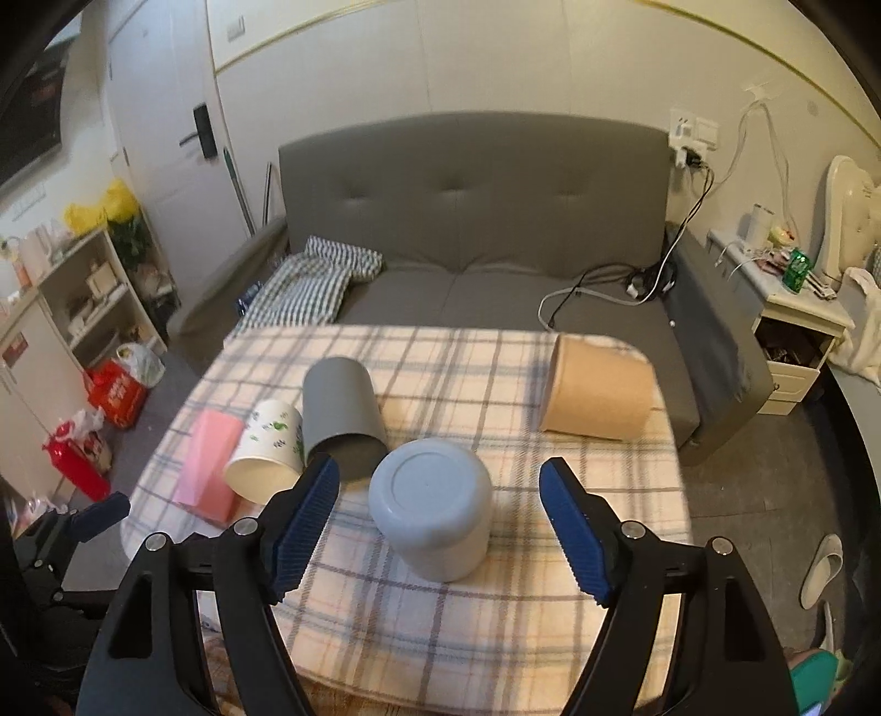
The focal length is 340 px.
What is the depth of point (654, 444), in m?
0.27
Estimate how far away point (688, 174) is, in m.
0.67
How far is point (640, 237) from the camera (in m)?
0.74
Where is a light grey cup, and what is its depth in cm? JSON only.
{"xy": [344, 426], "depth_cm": 24.5}
